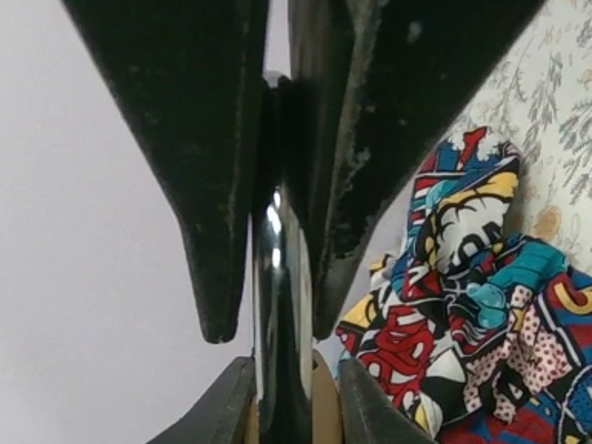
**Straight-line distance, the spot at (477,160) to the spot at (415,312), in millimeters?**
Roughly 153 mm.

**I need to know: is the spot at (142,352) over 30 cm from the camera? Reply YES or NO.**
YES

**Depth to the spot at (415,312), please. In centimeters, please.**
The camera is 58.8 cm from the spot at (415,312).

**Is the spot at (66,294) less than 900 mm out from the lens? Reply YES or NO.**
YES

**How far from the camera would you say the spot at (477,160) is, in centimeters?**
Close to 61.7 cm.

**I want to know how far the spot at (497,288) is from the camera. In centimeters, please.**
Maybe 47.5 cm.

